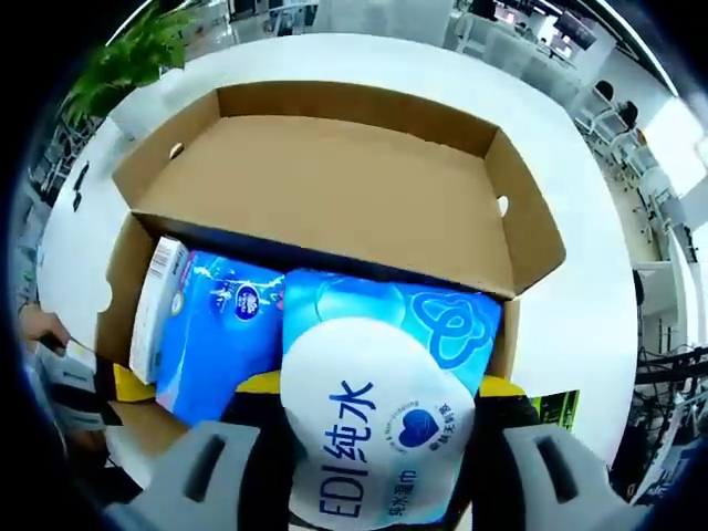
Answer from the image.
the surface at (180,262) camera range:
13.7 centimetres
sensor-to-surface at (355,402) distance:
7.0 centimetres
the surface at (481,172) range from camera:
17.6 centimetres
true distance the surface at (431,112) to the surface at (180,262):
24.1 centimetres
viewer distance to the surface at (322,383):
7.2 centimetres
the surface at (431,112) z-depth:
16.3 centimetres
